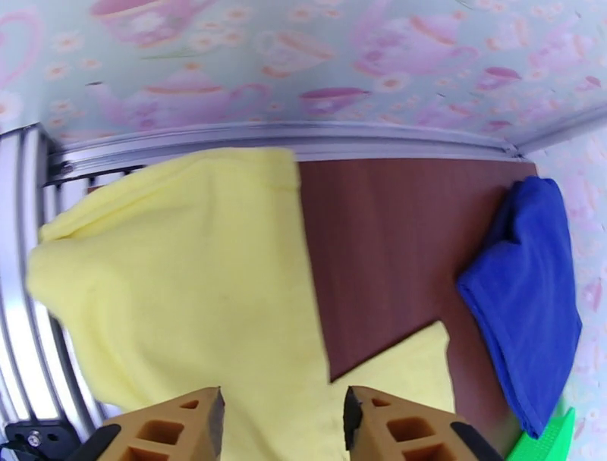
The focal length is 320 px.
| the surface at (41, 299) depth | 15.3 centimeters |
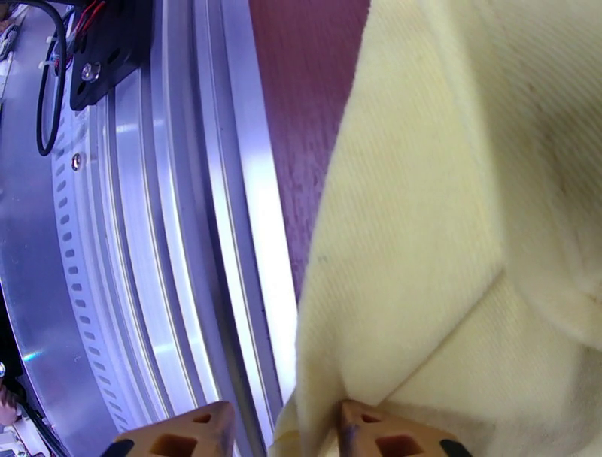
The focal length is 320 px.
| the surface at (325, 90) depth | 7.7 centimeters |
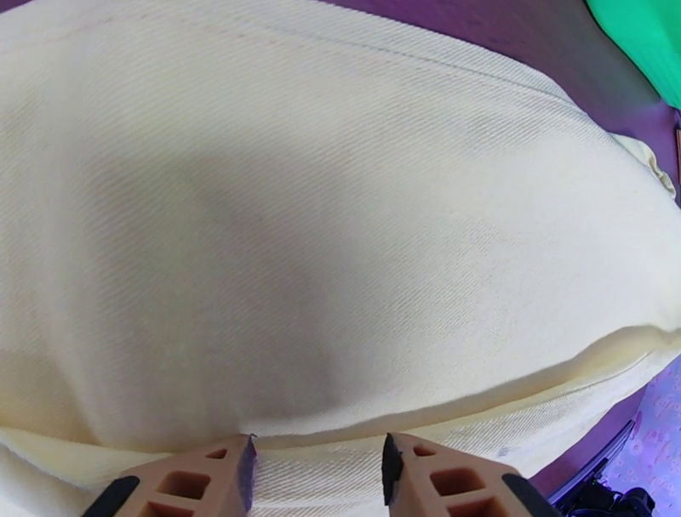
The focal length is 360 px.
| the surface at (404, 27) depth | 8.7 centimeters |
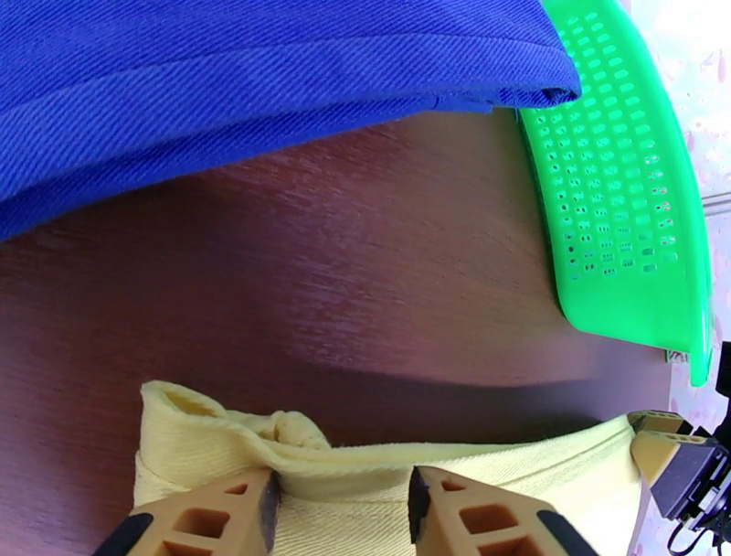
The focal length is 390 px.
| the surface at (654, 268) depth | 12.4 centimeters |
